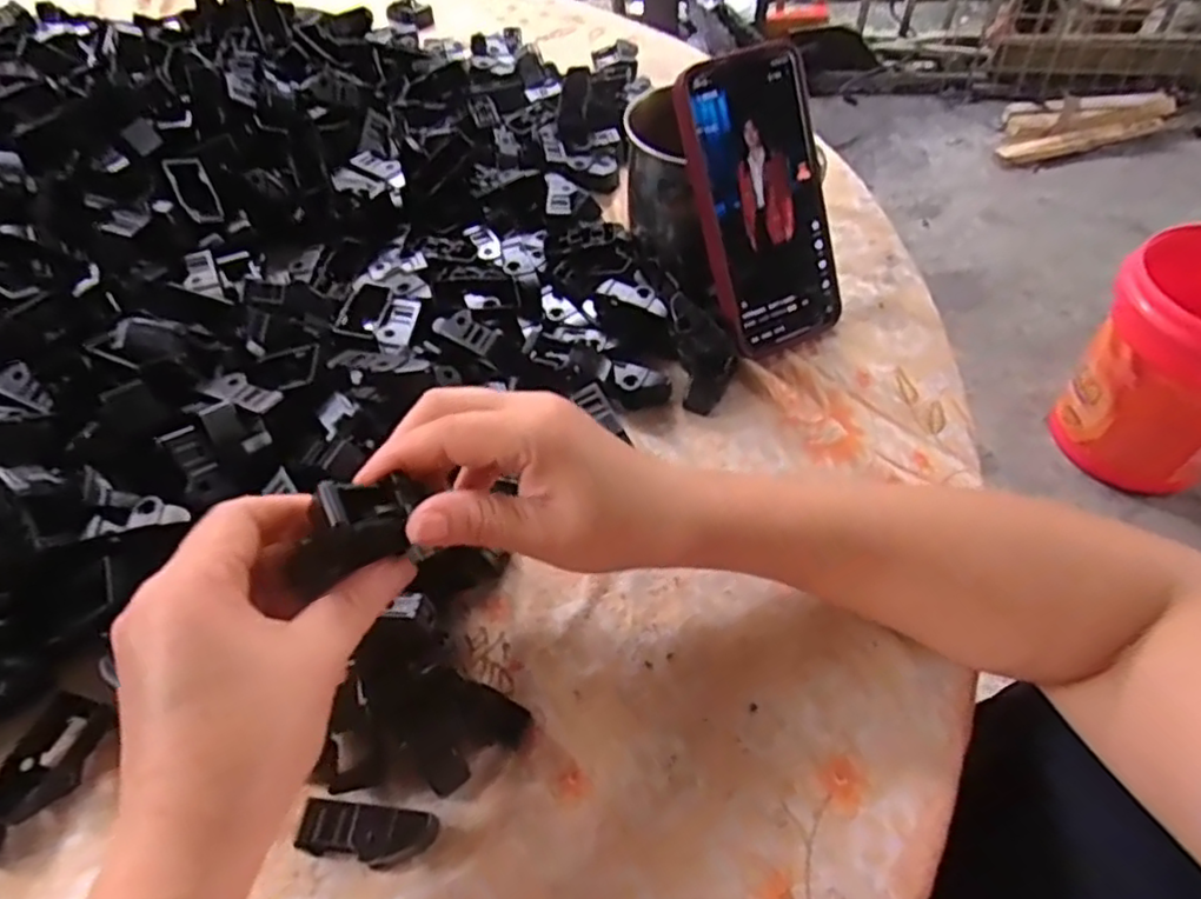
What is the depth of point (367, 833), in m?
0.27
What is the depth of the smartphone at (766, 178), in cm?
41.8
